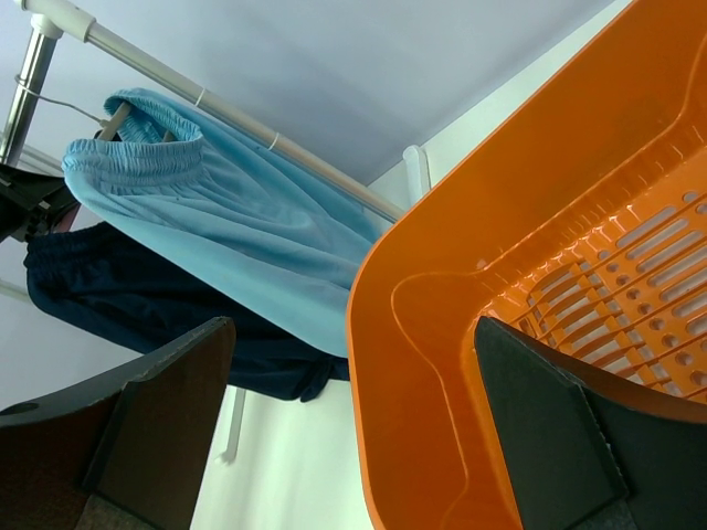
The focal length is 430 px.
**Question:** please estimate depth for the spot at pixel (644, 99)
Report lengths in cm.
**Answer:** 32.2

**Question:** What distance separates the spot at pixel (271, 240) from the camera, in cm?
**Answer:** 44.8

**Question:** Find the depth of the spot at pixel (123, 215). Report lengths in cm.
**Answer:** 36.8

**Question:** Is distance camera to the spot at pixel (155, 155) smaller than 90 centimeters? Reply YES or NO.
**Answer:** YES

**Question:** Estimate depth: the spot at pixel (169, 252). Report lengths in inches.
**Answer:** 15.4

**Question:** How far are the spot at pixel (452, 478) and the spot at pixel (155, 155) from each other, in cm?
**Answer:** 40.0

